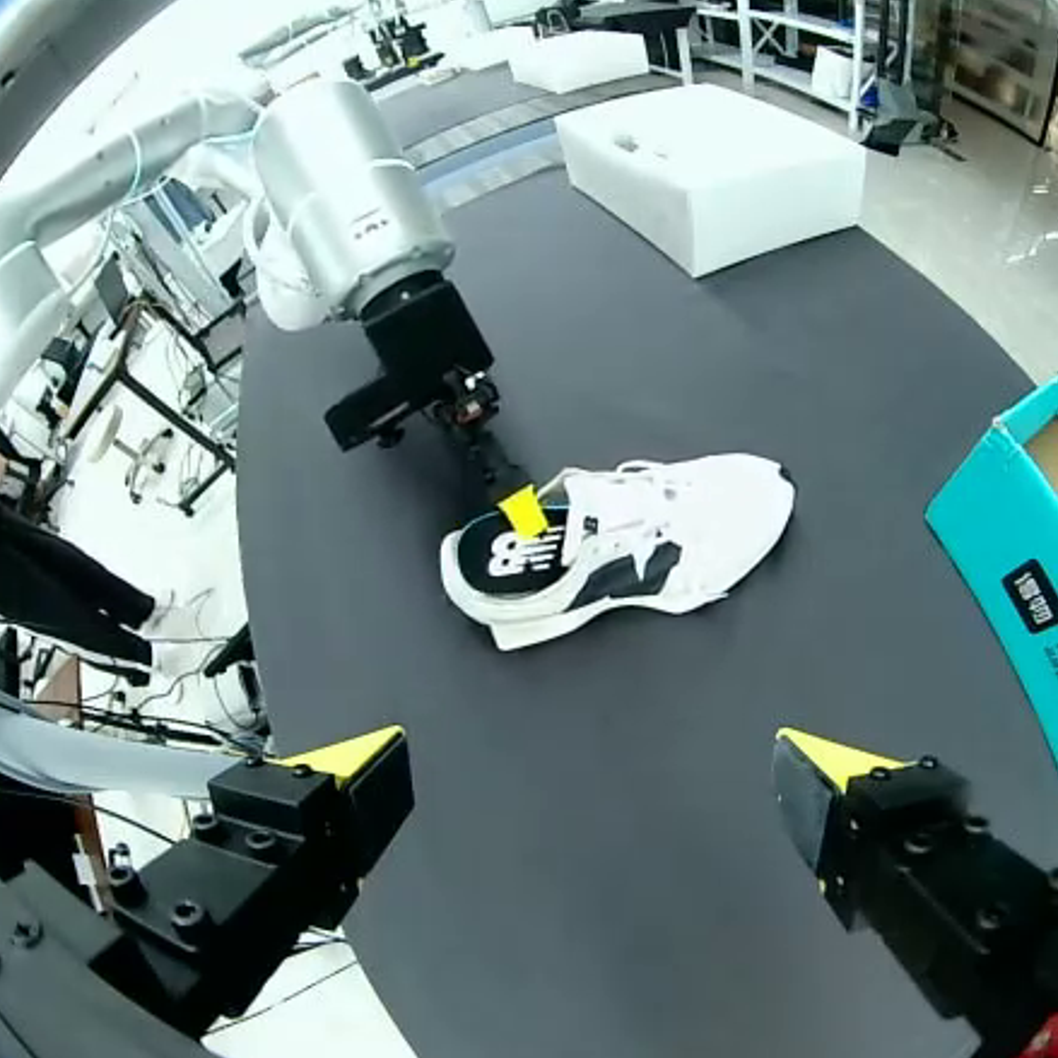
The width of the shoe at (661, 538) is 0.108 meters.
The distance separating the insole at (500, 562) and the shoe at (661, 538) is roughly 0.121 meters.
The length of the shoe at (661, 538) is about 0.280 meters.
